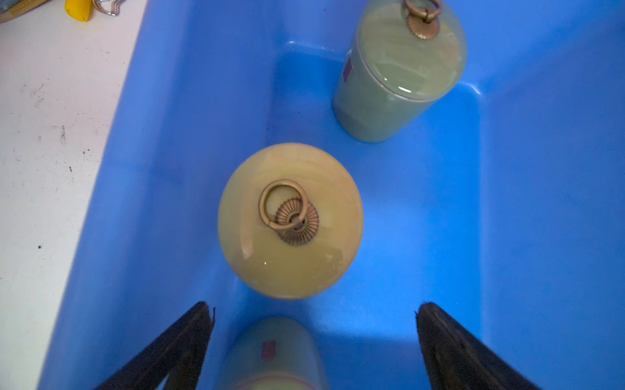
Is the yellow canister at x=290, y=219 positioned less than 10 centimetres from the arm's fingertips? Answer yes or no. -> Yes
